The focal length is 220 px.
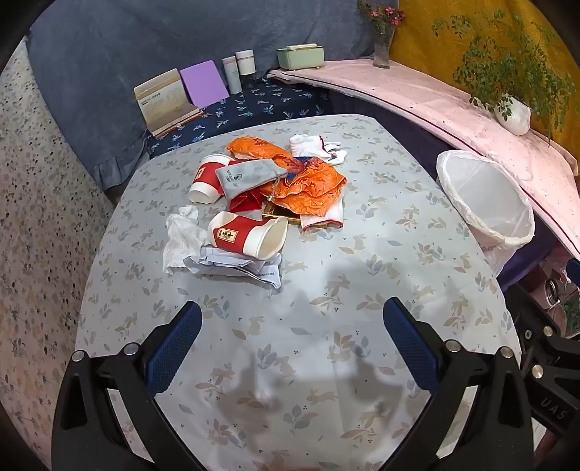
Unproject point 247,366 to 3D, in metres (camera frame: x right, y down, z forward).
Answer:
(-0.046, 0.139, 0.202)

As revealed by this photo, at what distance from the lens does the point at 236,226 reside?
0.257 metres

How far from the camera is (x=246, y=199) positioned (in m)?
0.330

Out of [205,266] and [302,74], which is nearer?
[205,266]

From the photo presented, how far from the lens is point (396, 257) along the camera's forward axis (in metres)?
0.261

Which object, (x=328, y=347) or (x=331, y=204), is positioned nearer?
(x=328, y=347)

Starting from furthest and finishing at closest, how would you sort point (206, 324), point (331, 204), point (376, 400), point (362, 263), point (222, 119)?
point (222, 119)
point (331, 204)
point (362, 263)
point (206, 324)
point (376, 400)

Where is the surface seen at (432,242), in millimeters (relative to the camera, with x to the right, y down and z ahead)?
(197, 10, 266)

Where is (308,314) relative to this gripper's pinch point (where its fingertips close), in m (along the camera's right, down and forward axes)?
(0.020, 0.052, 0.102)

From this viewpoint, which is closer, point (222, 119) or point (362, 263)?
point (362, 263)

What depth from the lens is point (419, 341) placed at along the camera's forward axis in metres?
0.071

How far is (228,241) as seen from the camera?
0.247 m

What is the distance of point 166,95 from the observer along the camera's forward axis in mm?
694

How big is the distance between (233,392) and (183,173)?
435mm

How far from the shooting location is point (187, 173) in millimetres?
438

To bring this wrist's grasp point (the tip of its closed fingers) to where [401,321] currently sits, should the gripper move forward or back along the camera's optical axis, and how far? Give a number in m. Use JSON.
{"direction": "back", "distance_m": 0.041}

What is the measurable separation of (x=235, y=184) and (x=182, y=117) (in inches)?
24.82

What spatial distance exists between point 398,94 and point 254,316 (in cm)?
68.4

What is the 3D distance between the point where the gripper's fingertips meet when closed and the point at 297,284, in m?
0.128

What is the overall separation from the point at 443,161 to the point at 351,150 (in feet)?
0.629

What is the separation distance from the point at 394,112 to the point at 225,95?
2.345 feet

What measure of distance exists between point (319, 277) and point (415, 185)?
0.775 ft

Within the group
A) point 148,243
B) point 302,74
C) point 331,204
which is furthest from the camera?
point 302,74

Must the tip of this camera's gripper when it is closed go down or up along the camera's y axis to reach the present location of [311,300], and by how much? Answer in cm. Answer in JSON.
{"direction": "down", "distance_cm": 3.9}

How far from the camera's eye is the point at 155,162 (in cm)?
51.2

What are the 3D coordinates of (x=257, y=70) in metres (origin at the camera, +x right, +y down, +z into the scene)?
(-0.165, -0.806, 0.867)

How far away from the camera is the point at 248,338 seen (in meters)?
0.221
